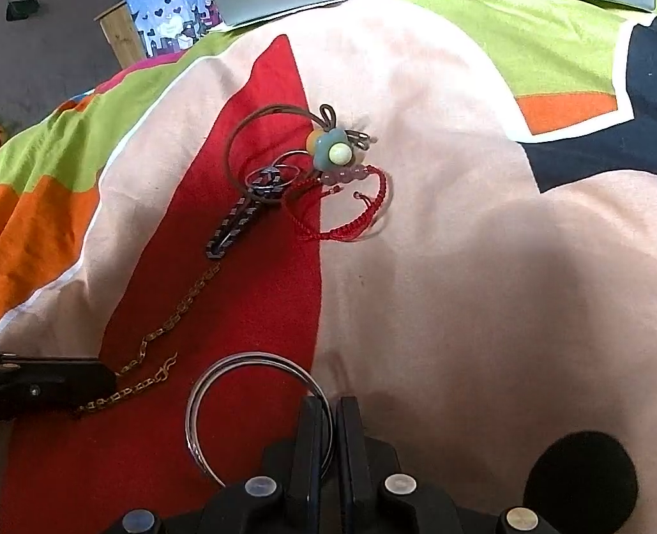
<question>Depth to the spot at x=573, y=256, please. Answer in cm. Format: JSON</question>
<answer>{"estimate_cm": 12.0}</answer>
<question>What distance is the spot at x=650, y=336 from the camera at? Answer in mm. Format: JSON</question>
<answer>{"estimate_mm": 91}</answer>
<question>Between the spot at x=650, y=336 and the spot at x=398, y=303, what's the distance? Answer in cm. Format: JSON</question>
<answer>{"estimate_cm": 9.1}</answer>
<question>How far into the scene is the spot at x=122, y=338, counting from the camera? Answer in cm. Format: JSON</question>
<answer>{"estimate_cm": 16.5}</answer>
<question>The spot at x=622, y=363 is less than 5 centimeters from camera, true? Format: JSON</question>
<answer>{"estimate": false}</answer>
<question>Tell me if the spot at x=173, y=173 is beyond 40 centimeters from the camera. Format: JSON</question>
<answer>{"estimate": false}</answer>
